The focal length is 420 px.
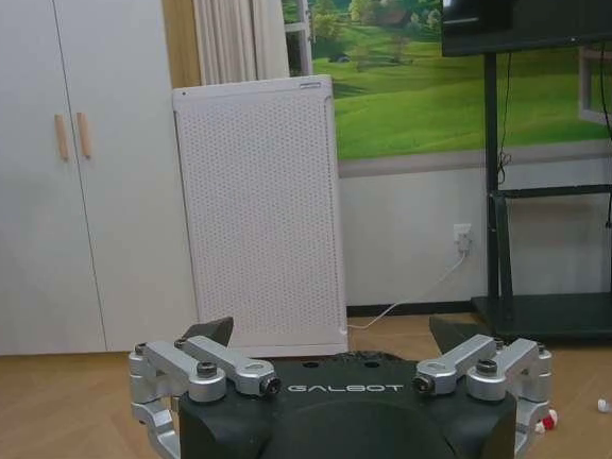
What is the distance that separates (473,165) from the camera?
190.5 centimetres

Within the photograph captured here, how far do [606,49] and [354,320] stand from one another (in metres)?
1.63

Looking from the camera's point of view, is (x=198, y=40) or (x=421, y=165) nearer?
(x=198, y=40)

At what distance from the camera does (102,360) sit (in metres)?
1.73

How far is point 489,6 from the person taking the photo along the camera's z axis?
1.58 meters

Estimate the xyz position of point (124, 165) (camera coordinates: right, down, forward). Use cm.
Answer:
(-67.2, -23.8, 155.5)

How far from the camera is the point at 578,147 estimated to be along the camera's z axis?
6.054 ft

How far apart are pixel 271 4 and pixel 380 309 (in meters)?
1.46

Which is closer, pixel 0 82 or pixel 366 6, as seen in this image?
pixel 0 82

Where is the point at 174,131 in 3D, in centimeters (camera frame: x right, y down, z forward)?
(-47.4, -35.5, 151.4)

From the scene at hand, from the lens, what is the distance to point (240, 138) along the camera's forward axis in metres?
1.46

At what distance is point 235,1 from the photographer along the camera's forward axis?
174.5 cm

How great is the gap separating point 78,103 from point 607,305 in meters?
2.26

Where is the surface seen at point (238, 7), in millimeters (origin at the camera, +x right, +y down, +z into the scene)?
(-282, -928, 1744)

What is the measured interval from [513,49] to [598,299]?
1.14 m

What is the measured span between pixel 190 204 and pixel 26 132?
70.0cm

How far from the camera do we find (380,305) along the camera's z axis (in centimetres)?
204.8

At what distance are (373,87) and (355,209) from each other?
56.7 cm

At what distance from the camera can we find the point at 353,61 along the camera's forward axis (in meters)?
1.89

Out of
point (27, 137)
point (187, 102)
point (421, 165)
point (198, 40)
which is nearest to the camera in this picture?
point (187, 102)

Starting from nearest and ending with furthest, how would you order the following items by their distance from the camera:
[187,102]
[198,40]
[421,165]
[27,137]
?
[187,102], [27,137], [198,40], [421,165]

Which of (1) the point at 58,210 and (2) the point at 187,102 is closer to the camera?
(2) the point at 187,102

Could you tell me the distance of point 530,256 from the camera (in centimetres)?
194.1
